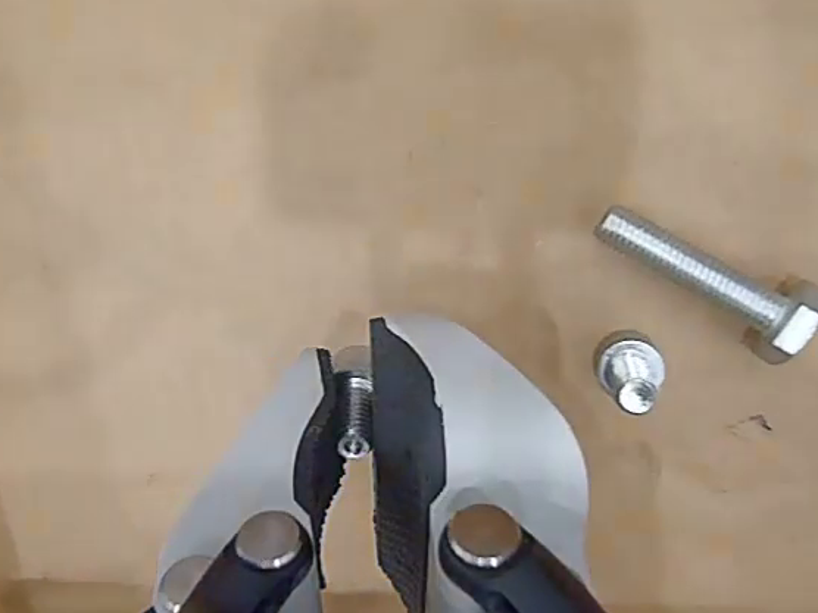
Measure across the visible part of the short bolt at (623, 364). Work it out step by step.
Actual size ≈ 1.4 cm
Edge pixels: (603, 344), (656, 397)
Size in pixels = √((656 − 603)² + (397 − 344)²) = 75 px
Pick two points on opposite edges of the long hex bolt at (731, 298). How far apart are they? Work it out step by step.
Actual size ≈ 3.5 cm
Edge pixels: (625, 255), (816, 333)
Size in pixels = √((816 − 625)² + (333 − 255)²) = 206 px
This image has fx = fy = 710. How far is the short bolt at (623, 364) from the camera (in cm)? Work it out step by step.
Depth = focal length × actual size ÷ size in pixels = 710 × 1.4 ÷ 75 = 13.3 cm
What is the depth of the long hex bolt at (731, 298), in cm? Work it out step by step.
Depth = focal length × actual size ÷ size in pixels = 710 × 3.5 ÷ 206 = 12.1 cm
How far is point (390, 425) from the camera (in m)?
0.12
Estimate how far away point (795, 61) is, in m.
0.11
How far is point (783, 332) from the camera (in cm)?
11.8
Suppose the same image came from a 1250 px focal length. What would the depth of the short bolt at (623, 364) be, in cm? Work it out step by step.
Depth = focal length × actual size ÷ size in pixels = 1250 × 1.4 ÷ 75 = 23.3 cm
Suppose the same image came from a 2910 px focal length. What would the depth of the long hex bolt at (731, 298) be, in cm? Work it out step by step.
Depth = focal length × actual size ÷ size in pixels = 2910 × 3.5 ÷ 206 = 49.4 cm
